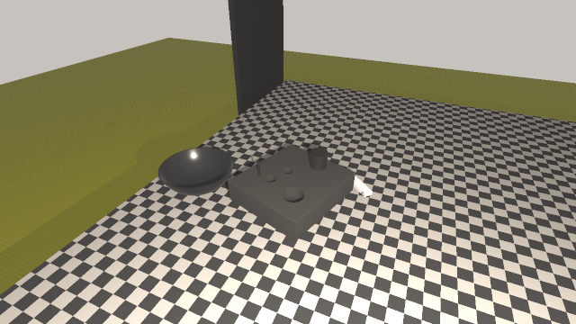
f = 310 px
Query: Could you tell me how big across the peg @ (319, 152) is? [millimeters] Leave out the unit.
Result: 38
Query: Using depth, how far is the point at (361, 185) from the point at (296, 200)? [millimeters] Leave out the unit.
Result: 160
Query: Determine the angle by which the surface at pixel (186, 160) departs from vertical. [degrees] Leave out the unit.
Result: 34
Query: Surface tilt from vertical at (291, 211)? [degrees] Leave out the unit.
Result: 89
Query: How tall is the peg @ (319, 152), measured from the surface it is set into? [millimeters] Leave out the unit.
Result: 35
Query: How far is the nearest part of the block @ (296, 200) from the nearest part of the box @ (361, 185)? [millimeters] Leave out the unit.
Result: 8
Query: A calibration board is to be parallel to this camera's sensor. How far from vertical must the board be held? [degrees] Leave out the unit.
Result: 33
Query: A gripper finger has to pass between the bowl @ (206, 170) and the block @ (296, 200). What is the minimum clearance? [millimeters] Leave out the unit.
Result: 10
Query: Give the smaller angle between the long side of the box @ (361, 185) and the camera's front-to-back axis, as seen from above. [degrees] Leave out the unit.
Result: 25
